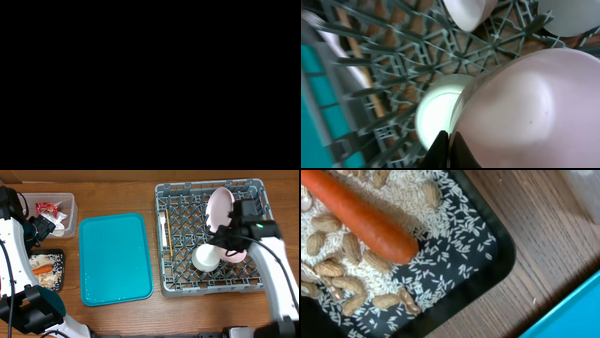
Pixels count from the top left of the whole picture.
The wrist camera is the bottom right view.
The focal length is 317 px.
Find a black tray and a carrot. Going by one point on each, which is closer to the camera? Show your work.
Black tray: pixel (485, 251), depth ≈ 28.1 cm
Carrot: pixel (346, 203), depth ≈ 24.5 cm
Depths: 24.5 < 28.1
Closer: carrot
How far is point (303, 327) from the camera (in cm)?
26.6
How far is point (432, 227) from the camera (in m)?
0.27
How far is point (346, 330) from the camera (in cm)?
29.2
